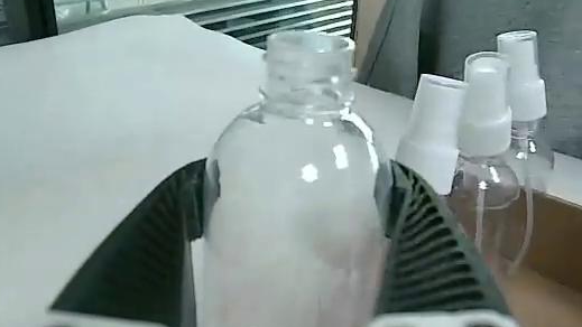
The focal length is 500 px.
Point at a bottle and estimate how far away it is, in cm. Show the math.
Pixel: (298, 174)
Opposite edges: (206, 202), (387, 207)
Span in the image = √((387 - 206)² + (207 - 202)²) = 181 px
Real span ≈ 4.4 cm
Distance from the camera = focal length × real span / span in the image = 500 × 4.4 / 181 = 12.2 cm
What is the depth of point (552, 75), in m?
0.475
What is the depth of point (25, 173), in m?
0.373
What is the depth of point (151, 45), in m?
0.656
